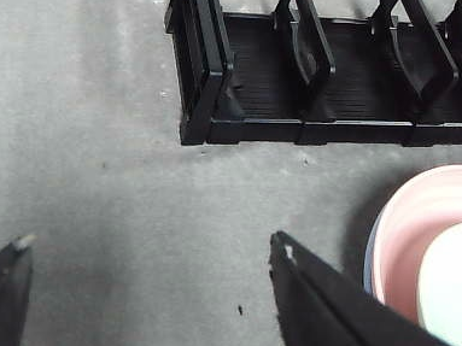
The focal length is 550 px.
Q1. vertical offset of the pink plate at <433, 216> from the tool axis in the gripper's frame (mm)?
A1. The TCP, moving up or down in the gripper frame to center on the pink plate at <433, 216>, needs to go 117 millimetres down.

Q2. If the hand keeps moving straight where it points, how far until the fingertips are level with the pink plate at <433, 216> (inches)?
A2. Along the tool axis, the pink plate at <433, 216> sits beyond the tool tip by 8 inches.

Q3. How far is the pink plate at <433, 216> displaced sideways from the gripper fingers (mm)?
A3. The left-right offset of the pink plate at <433, 216> with respect to the end effector is 185 millimetres right.

